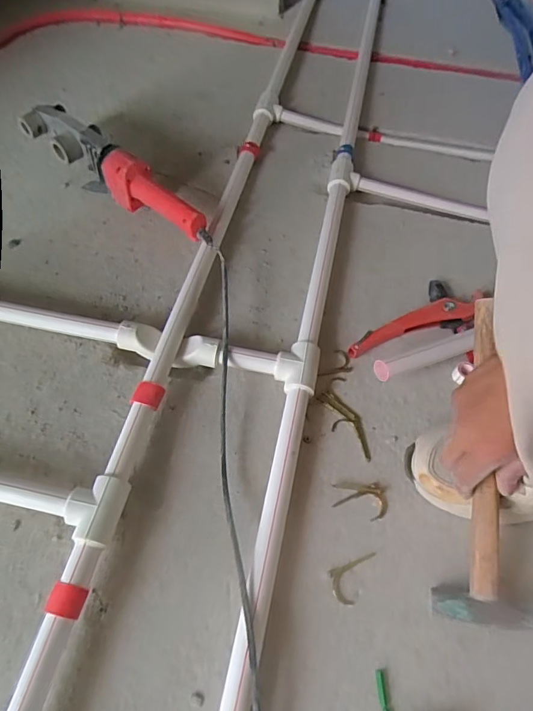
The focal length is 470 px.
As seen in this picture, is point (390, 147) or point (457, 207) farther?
point (390, 147)

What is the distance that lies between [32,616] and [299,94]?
0.903m

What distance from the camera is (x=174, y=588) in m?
0.458

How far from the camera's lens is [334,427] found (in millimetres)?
553

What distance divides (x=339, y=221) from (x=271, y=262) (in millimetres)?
140

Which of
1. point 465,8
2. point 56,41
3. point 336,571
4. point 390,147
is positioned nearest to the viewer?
point 336,571

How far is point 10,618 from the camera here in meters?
0.439

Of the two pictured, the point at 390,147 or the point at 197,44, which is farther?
the point at 197,44

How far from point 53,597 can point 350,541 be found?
28.6 centimetres

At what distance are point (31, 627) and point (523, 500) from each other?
483 millimetres

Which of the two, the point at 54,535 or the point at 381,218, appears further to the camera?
the point at 381,218

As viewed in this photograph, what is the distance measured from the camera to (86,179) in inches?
29.72

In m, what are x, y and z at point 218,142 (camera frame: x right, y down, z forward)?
(-0.088, -0.386, 0.849)

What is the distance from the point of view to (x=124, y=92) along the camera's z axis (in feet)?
3.026

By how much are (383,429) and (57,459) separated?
37.5 centimetres

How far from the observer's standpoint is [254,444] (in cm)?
53.9

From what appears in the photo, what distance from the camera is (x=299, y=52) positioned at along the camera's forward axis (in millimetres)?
1009

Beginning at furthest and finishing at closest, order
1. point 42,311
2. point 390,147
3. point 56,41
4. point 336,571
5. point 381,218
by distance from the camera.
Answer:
point 56,41 → point 390,147 → point 381,218 → point 42,311 → point 336,571

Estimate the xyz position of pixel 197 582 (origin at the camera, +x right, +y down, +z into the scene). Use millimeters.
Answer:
(-68, 224, 462)

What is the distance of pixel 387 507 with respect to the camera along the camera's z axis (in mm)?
504

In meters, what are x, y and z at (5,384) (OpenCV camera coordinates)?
(-0.317, 0.035, 0.567)

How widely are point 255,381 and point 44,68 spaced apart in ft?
2.648

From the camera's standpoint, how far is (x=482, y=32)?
119.7 centimetres
